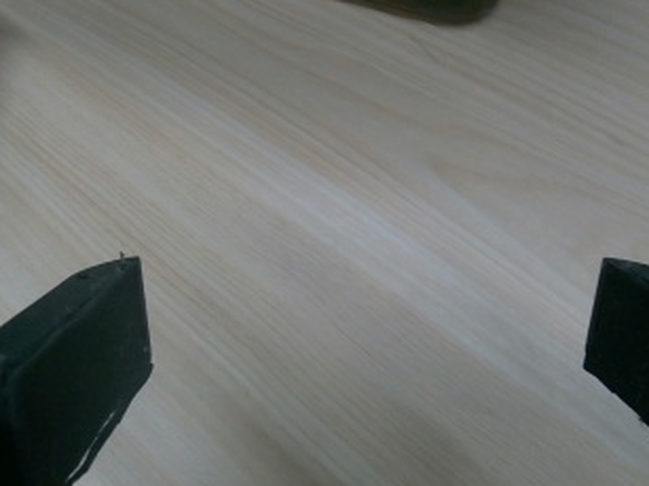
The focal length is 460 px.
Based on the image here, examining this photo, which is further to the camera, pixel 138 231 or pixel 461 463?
pixel 138 231

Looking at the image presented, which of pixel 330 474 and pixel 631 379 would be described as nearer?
pixel 631 379

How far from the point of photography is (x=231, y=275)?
0.503 feet

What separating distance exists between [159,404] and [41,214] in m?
0.08

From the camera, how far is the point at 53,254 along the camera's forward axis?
0.16 metres

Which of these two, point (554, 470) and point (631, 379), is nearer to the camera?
point (631, 379)

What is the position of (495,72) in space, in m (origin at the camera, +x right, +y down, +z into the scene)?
(0.075, -0.075, 0.199)

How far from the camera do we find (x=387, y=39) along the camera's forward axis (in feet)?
0.69

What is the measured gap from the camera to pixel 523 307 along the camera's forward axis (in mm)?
148

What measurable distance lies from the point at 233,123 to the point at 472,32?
120mm

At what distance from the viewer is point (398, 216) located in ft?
0.54

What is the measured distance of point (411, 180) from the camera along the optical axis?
0.17m

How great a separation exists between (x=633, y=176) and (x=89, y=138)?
0.693ft

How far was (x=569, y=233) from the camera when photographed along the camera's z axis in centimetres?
16.1

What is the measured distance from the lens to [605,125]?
7.30 inches

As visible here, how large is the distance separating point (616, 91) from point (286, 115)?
141 millimetres

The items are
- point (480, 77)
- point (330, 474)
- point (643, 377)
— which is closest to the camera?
point (643, 377)

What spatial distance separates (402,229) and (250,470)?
3.55 inches

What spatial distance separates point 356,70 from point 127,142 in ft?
0.33

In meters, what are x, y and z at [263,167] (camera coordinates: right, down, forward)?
(-0.023, -0.029, 0.175)

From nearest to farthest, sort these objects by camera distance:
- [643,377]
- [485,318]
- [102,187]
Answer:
1. [643,377]
2. [485,318]
3. [102,187]

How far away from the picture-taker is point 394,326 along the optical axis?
14.5cm

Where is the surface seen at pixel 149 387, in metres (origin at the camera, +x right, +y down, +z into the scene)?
(-0.052, 0.043, 0.136)
